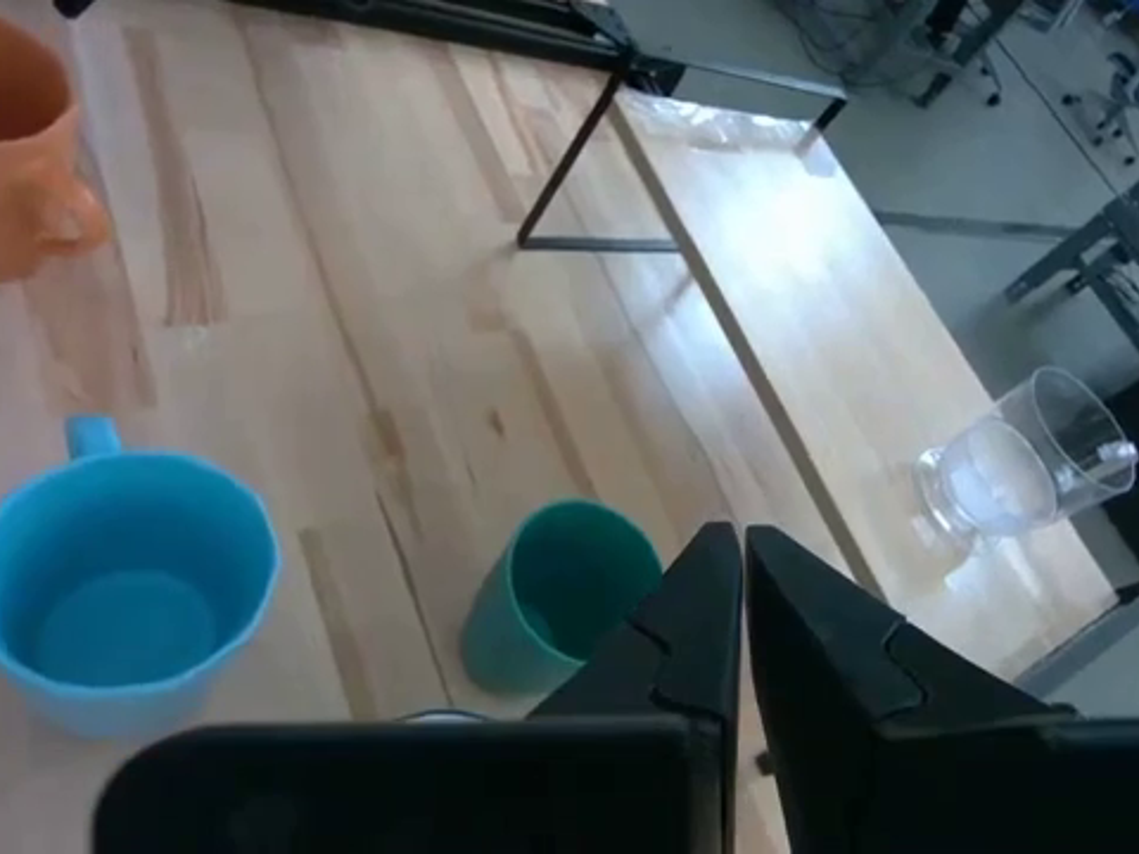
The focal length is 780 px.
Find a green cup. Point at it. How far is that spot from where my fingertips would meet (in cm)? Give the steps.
Where the fingertips would meet: at (762, 553), depth ~ 10.9 cm
Green cup: at (577, 570), depth ~ 39.2 cm
Forward = object depth - fingertip depth = 39.2 - 10.9 = 28.3 cm
Right of the fingertips ~ -6.6 cm
Down from the fingertips ~ 5.7 cm
Distance = sqrt(forward**2 + right**2 + down**2) = sqrt(28.3**2 + (-6.6)**2 + 5.7**2) = 29.6 cm
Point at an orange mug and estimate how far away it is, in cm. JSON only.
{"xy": [17, 212], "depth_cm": 34.4}
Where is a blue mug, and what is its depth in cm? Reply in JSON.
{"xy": [117, 568], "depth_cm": 32.1}
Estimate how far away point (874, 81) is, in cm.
342.3
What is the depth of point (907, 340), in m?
0.506
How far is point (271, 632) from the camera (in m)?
0.356
